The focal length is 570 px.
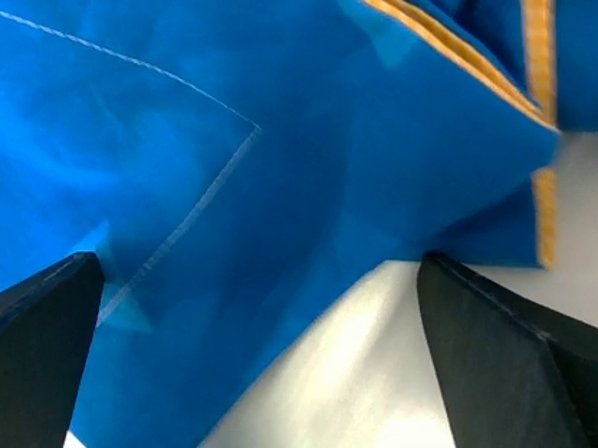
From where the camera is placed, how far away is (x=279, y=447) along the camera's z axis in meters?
0.176

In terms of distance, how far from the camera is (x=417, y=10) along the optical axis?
106mm

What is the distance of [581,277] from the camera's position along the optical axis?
0.456ft

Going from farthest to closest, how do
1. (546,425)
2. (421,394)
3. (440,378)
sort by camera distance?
(421,394), (440,378), (546,425)

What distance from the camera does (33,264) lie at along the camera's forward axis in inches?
6.44

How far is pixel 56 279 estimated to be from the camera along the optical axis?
120 millimetres

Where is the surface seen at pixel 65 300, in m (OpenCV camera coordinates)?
(-0.051, 0.017, 0.122)

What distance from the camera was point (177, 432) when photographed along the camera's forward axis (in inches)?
6.66

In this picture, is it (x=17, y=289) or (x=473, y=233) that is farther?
(x=473, y=233)

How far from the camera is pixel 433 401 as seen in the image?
0.510 ft

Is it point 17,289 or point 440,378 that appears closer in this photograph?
point 17,289

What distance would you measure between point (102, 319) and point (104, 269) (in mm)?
17

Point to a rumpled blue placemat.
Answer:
[160, 62]

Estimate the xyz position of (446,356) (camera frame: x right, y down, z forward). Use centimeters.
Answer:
(3.3, 3.0, 13.2)

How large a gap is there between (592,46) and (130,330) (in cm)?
13.2

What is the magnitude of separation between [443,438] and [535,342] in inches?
2.96

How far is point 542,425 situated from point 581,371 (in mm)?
14

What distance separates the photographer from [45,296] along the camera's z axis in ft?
0.364
